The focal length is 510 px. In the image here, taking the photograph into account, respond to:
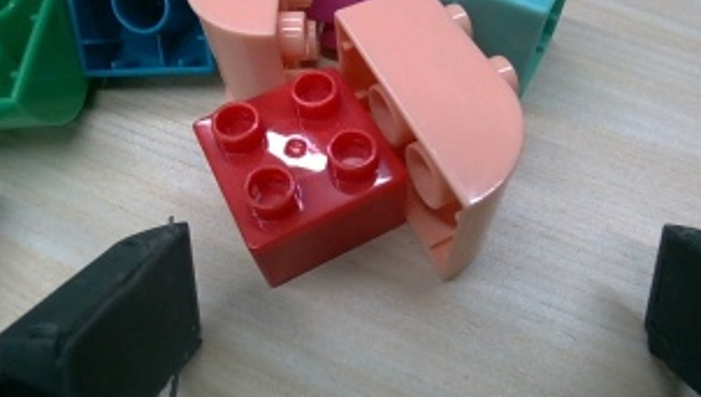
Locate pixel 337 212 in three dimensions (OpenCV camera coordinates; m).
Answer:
(-0.002, 0.003, 0.090)

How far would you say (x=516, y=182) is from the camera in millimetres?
113

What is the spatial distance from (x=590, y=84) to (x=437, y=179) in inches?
2.72

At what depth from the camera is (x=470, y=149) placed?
7.9 cm

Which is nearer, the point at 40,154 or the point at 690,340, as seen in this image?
the point at 690,340

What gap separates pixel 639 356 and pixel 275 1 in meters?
0.098

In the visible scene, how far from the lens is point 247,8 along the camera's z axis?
0.321ft

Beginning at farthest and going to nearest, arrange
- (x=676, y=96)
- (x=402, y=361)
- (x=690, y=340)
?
(x=676, y=96), (x=402, y=361), (x=690, y=340)

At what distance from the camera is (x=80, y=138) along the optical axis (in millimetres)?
125

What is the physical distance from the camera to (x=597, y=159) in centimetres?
11.5

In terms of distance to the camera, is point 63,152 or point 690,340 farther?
point 63,152

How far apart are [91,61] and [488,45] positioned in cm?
9.1

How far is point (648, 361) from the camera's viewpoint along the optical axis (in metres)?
0.092

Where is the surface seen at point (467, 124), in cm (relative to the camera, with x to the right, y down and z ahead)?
(1.9, -1.2, 8.2)

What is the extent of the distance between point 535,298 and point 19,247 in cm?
11.0

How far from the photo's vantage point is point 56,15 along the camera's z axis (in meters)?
0.115

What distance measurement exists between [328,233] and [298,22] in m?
0.042

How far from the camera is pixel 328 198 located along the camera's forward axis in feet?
0.298

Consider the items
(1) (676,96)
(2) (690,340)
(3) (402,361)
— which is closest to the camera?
(2) (690,340)

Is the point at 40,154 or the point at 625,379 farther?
the point at 40,154

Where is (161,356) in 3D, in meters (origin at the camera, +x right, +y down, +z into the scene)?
(-0.027, 0.023, 0.073)

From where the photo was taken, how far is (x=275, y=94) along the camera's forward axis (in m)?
0.101

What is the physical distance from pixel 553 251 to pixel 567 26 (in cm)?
6.9
